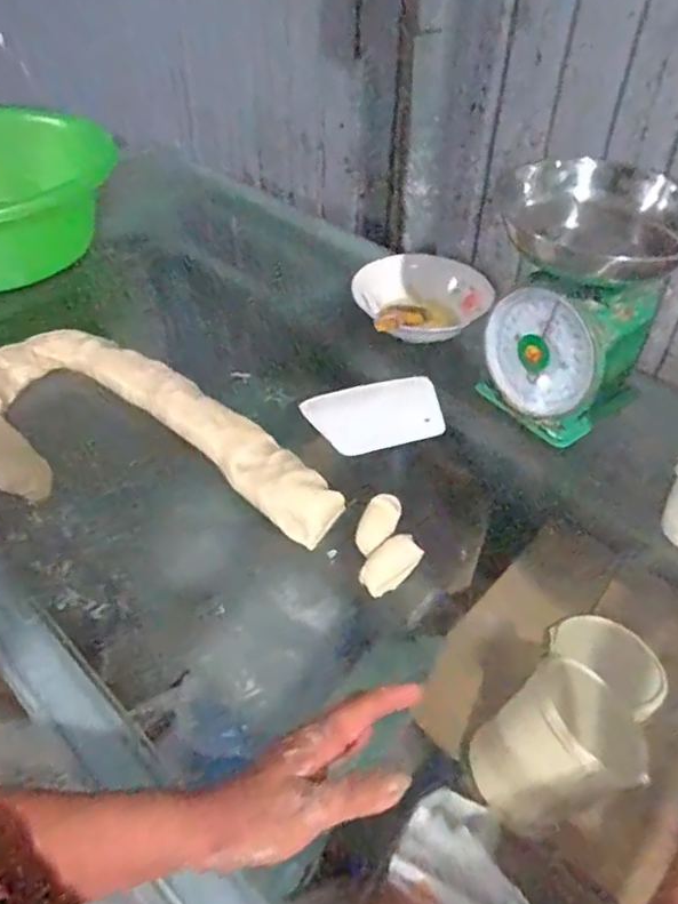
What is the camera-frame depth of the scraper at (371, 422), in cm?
71.9
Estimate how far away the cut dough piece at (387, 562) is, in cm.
55.3
